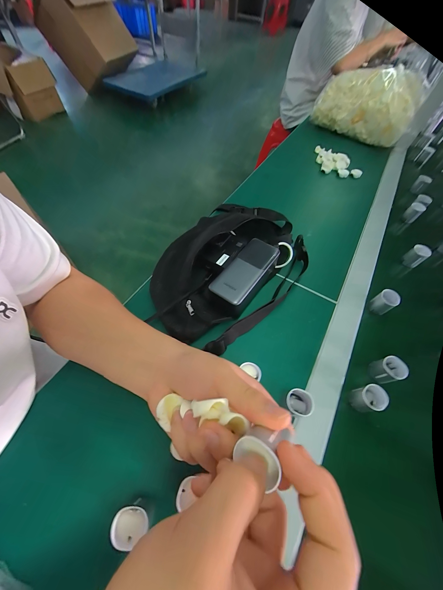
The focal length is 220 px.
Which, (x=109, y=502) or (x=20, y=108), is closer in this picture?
(x=109, y=502)

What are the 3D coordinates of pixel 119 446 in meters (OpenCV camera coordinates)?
(-0.119, 0.177, 0.255)

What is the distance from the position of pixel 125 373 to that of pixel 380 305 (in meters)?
0.393

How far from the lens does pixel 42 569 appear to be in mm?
198

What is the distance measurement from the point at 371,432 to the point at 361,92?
808mm

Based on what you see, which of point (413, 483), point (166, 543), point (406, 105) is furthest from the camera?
point (406, 105)

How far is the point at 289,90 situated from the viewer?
40.94 inches

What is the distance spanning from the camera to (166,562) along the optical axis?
92 millimetres

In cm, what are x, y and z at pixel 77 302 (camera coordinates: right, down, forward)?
(-17.8, 0.9, 27.0)

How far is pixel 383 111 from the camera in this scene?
1.904ft

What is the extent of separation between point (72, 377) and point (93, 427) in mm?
67

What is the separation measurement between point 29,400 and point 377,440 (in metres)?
0.448

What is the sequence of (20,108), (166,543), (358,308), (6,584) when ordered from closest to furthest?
(166,543) < (6,584) < (358,308) < (20,108)

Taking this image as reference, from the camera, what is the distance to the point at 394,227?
539mm

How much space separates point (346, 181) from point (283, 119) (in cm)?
88.4

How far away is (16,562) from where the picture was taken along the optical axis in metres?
0.198

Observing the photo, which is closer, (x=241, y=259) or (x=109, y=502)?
(x=109, y=502)

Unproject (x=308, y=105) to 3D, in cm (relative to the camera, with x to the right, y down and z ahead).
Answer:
(43.0, -94.0, 108.2)

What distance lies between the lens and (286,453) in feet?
0.410

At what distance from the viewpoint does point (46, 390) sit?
0.889 feet

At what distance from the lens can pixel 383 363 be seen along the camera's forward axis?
0.307 metres

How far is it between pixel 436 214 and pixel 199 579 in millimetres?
817

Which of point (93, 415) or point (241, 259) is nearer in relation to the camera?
point (93, 415)
